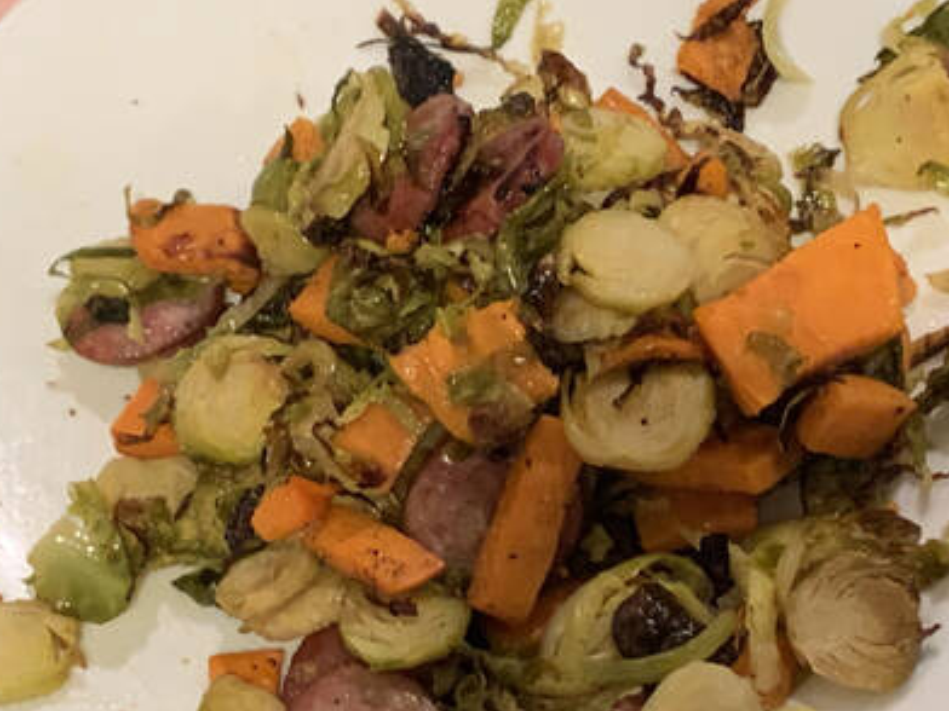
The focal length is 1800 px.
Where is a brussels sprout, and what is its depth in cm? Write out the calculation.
Pixel: (640, 417)
Edges: (565, 426), (715, 405)
Apparent size = √((715 − 565)² + (426 − 405)²) = 151 px
Real size ≈ 2.5 cm
Distance = focal length × real size ÷ apparent size = 1800 × 2.5 ÷ 151 = 29.8 cm
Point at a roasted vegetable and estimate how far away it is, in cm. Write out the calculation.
Pixel: (807, 310)
Edges: (722, 371), (896, 252)
Apparent size = √((896 − 722)² + (371 − 252)²) = 211 px
Real size ≈ 3.5 cm
Distance = focal length × real size ÷ apparent size = 1800 × 3.5 ÷ 211 = 29.9 cm
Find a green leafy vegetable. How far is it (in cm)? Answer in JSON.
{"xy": [778, 10], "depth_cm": 33.7}
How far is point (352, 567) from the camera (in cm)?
31.1
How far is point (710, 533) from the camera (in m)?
0.311
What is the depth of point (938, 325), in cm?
31.1
